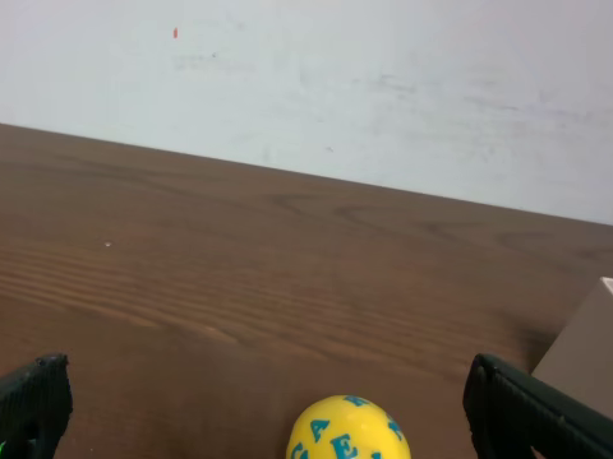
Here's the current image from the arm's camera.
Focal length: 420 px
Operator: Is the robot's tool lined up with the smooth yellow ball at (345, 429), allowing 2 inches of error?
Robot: No
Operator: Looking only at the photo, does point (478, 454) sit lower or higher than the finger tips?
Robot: Lower
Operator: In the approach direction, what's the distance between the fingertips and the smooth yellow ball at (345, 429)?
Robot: 2.7 inches
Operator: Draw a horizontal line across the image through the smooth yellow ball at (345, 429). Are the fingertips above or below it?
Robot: Above
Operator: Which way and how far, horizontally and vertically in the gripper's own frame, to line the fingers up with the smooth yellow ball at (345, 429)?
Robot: Right 1.6 inches, down 4.1 inches
